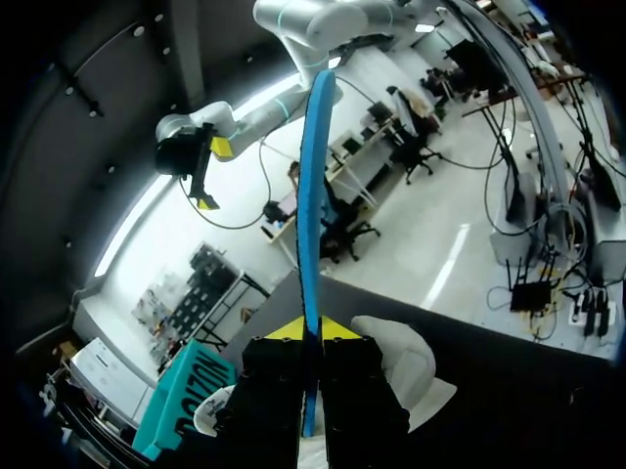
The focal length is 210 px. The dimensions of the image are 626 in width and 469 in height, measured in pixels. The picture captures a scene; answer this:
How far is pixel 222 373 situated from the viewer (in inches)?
16.72

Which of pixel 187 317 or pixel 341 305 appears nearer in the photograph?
pixel 341 305

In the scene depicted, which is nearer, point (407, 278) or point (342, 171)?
point (407, 278)

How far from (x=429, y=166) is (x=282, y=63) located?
9.928 ft

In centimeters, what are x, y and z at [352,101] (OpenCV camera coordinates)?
(80.8, -287.7, 352.8)

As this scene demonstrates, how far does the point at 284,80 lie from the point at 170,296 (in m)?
3.71

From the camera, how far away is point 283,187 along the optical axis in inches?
122.33

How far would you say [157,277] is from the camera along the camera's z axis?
97.84 inches

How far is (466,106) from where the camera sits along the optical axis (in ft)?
9.39

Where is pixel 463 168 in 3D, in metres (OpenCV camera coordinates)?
(1.610, -0.769, 1.699)

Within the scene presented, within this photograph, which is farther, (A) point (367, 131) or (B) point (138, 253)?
(A) point (367, 131)

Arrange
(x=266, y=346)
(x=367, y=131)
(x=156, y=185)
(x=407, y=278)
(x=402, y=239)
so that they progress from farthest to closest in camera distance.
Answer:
(x=367, y=131) → (x=156, y=185) → (x=402, y=239) → (x=407, y=278) → (x=266, y=346)

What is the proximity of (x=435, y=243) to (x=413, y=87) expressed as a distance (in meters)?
4.96

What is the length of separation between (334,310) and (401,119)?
288.0 cm

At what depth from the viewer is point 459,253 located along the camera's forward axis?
3.641 feet

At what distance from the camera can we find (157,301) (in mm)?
2461

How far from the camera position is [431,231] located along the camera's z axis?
1.52 m

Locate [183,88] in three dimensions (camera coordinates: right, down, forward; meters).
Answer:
(-1.635, -1.905, 1.669)

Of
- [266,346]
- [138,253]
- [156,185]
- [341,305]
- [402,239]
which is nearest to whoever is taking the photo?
[266,346]

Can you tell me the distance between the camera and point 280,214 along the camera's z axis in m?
2.95

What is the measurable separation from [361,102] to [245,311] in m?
4.42

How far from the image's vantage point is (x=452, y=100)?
3722 millimetres

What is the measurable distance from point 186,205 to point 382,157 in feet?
11.79
